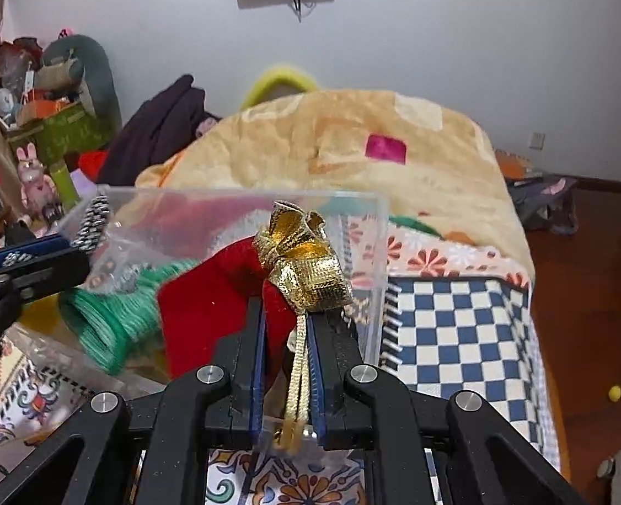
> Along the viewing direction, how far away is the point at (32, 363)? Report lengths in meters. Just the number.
0.208
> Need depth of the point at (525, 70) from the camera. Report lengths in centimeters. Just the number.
117.0
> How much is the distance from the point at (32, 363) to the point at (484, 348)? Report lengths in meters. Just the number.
0.354
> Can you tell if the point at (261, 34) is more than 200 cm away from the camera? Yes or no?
No
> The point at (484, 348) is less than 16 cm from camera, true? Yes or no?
No
